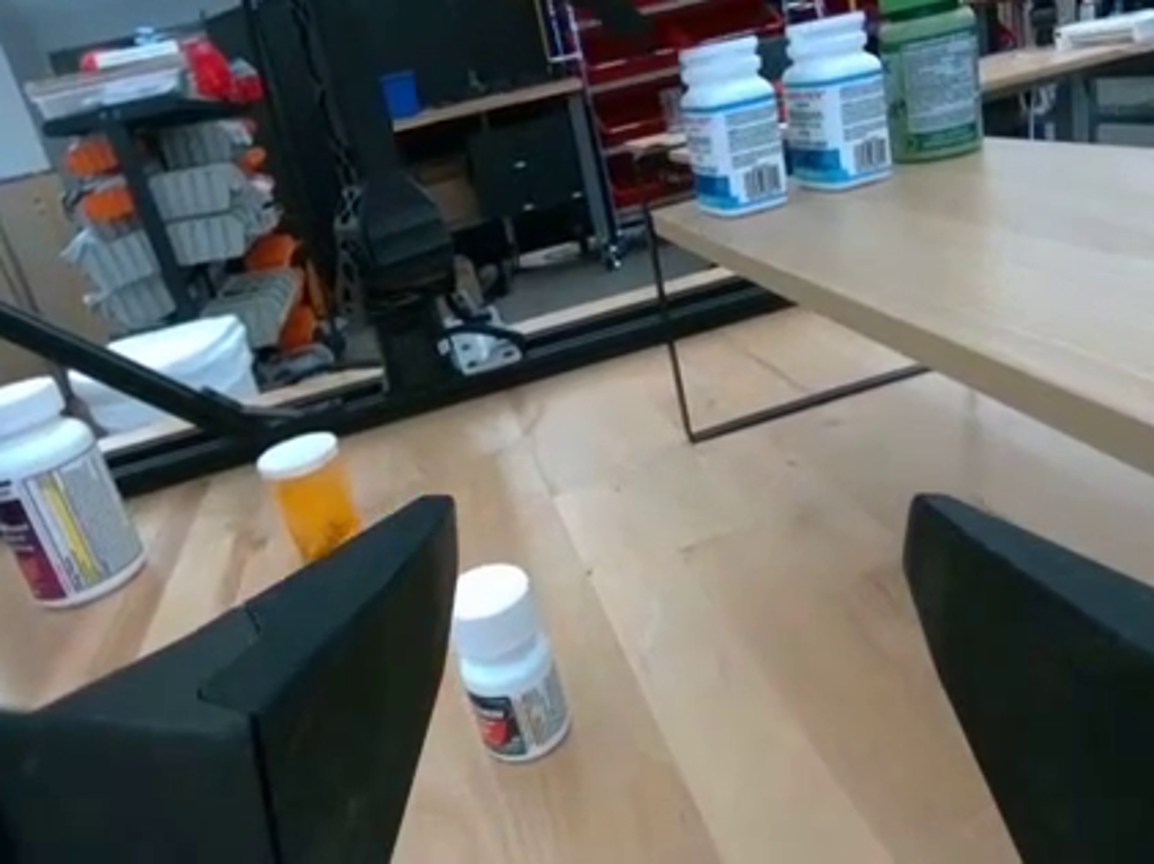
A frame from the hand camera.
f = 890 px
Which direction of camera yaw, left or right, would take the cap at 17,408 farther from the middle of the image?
right
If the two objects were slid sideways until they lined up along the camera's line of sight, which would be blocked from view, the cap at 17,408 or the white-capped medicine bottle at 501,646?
the cap
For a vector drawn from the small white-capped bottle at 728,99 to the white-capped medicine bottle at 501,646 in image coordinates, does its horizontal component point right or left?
left
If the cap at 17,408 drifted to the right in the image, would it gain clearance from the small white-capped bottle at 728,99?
no
